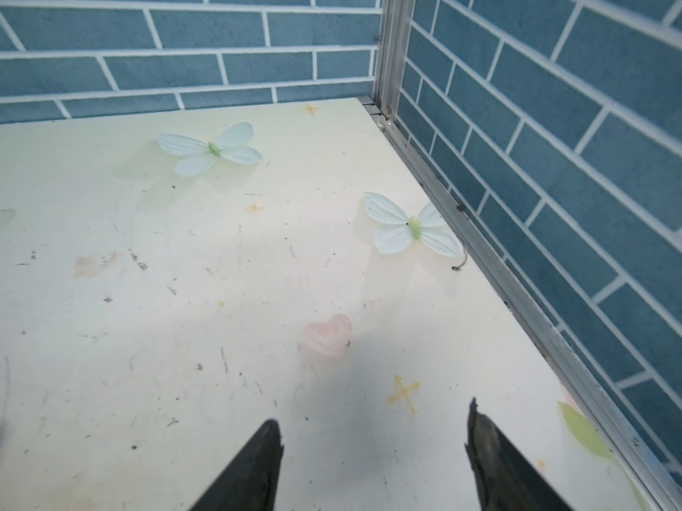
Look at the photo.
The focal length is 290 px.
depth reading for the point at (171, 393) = 0.19 metres.
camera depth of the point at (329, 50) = 0.43 metres.
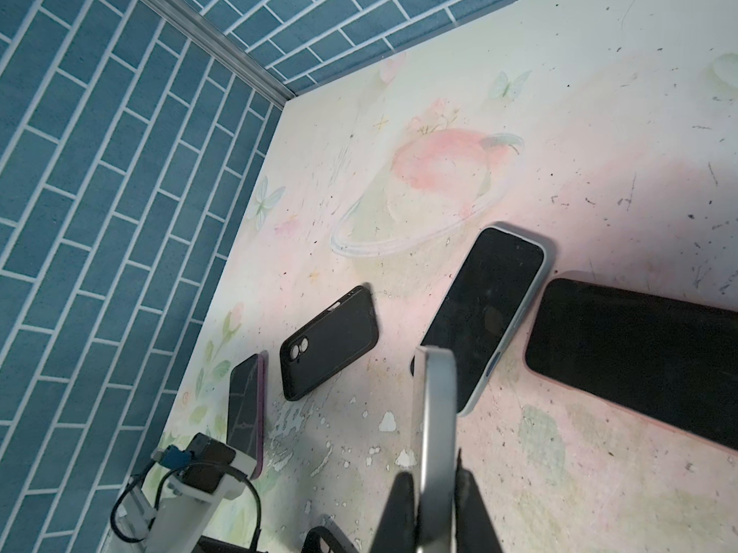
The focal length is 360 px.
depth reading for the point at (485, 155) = 0.36 metres.
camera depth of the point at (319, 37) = 0.64 metres.
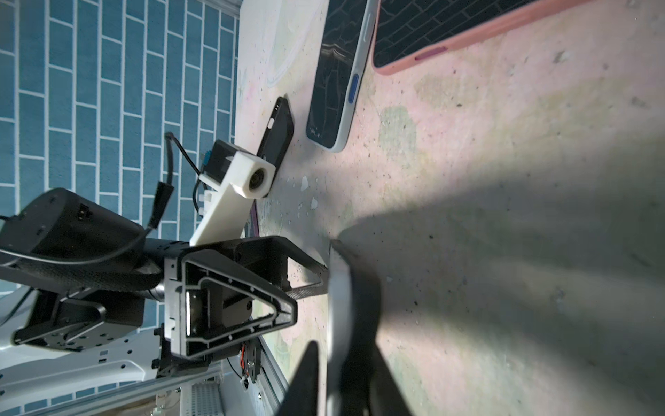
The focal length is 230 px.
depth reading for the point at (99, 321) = 0.20 metres.
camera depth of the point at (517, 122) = 0.11 metres.
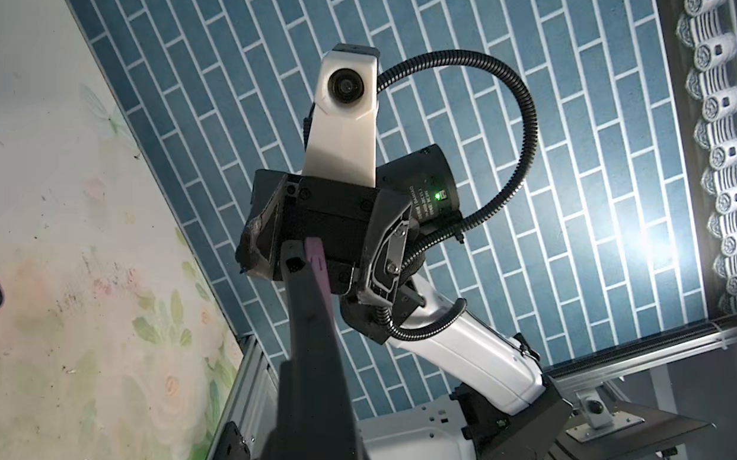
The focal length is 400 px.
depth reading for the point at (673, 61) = 0.68 metres.
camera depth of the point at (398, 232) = 0.23 metres.
